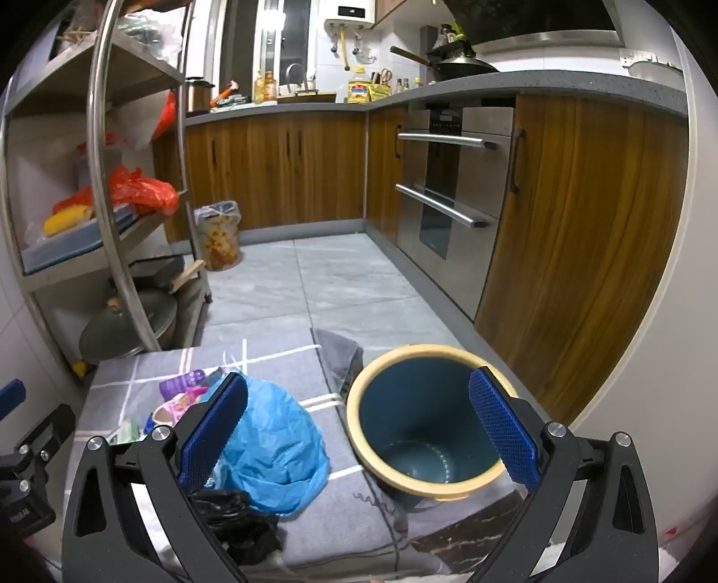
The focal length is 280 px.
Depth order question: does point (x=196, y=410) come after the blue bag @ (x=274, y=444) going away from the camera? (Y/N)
N.
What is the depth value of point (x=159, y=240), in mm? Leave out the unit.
1207
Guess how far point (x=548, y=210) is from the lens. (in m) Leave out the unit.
0.444
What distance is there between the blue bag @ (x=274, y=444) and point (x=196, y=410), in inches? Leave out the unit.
9.4
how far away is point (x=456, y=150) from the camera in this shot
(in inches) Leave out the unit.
27.3
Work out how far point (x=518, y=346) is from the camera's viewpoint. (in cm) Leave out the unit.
58.7
